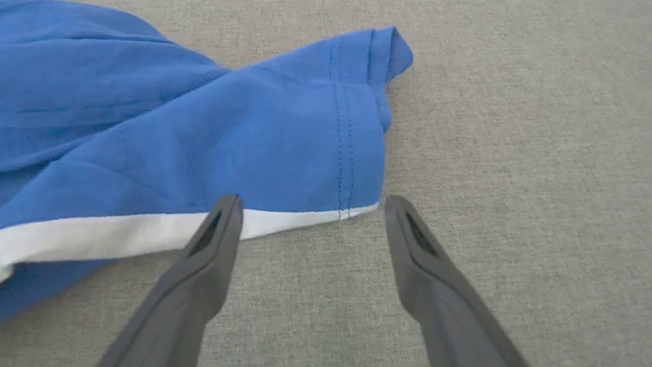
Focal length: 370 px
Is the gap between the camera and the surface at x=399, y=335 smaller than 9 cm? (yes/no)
No
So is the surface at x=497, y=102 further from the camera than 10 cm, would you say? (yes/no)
Yes
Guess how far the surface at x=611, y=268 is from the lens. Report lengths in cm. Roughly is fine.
Around 17 cm
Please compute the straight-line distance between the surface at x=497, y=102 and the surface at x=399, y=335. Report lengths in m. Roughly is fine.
Around 0.14 m
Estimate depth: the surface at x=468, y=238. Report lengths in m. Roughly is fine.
Around 0.17 m
